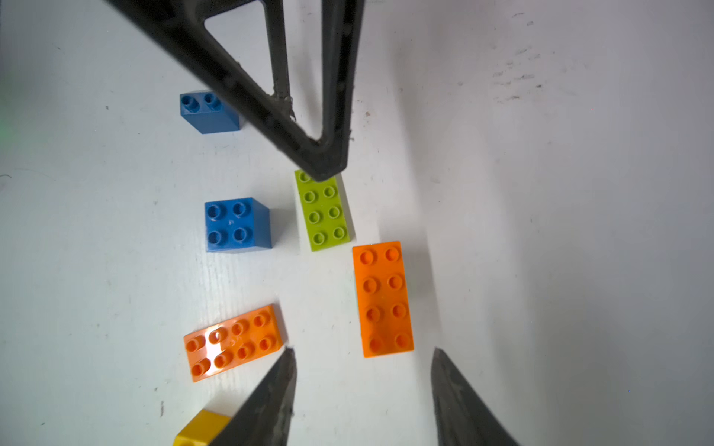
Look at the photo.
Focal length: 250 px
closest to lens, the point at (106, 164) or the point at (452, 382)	the point at (452, 382)
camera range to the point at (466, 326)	20.6 cm
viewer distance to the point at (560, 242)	22.2 cm
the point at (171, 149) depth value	20.9 cm
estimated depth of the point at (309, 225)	19.9 cm
